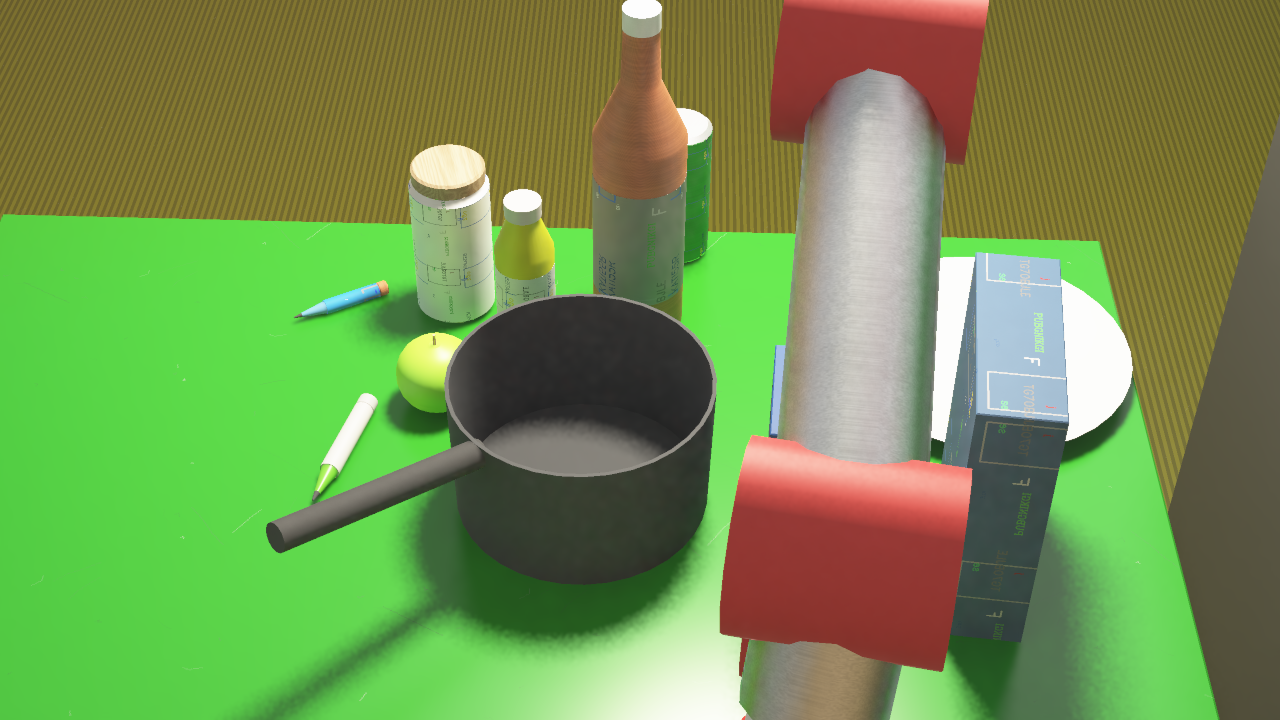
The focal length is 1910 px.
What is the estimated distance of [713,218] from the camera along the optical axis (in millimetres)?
3138

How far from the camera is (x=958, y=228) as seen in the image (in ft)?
10.255

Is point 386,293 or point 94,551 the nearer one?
point 94,551

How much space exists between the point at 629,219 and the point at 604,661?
368 millimetres

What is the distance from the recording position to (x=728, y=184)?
3209 millimetres

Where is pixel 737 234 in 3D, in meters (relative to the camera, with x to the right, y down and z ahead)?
(0.088, -0.113, 1.718)

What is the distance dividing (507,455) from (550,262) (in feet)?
0.524

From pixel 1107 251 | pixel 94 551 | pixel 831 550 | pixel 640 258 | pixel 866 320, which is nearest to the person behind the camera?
pixel 831 550

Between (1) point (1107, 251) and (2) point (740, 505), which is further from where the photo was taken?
(1) point (1107, 251)

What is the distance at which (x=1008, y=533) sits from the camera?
1294 mm

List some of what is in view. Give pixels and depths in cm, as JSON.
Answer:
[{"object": "bottle", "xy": [640, 175], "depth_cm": 149.0}, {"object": "pot", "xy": [561, 418], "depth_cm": 152.9}]

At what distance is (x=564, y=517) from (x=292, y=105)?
216.9cm

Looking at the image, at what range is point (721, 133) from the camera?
3.321 meters

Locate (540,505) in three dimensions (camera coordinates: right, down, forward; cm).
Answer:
(-7.0, 10.3, 134.9)

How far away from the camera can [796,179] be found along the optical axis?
10.571ft

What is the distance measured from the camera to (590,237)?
171.2cm

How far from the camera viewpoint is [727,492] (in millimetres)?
1474

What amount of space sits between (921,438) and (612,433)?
0.775 meters
